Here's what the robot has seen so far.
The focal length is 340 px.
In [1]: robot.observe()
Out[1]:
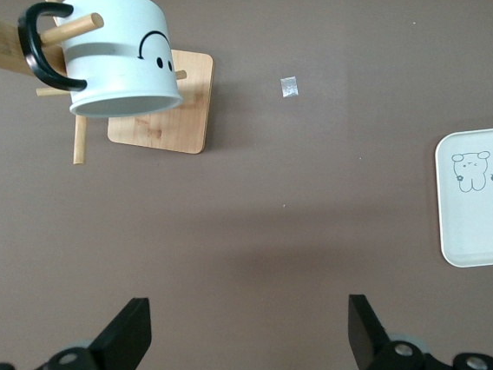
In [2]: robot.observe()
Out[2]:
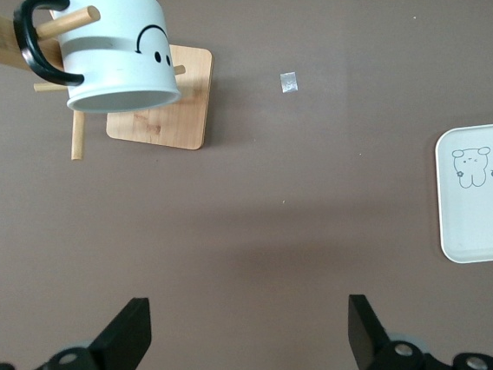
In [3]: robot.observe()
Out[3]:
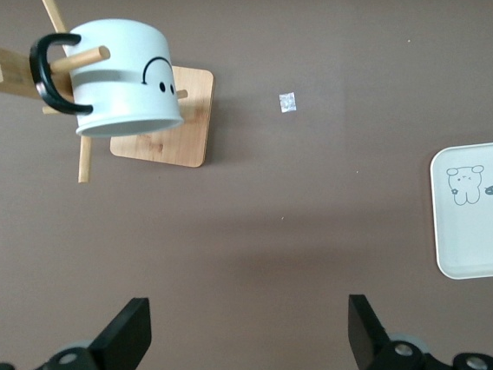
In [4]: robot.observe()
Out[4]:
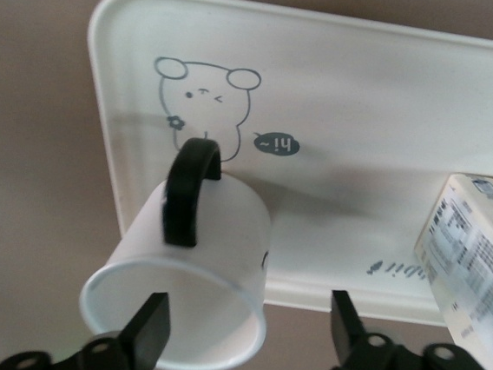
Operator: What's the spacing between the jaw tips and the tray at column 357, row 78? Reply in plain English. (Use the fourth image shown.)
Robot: approx 13.1 centimeters
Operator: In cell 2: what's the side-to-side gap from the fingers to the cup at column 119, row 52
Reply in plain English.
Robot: For the cup at column 119, row 52: 11.0 centimeters left.
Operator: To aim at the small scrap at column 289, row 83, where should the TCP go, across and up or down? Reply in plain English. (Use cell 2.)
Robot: 3.6 centimeters right and 17.7 centimeters up, then it's aligned.
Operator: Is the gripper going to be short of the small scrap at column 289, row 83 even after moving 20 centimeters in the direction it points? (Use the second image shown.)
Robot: Yes
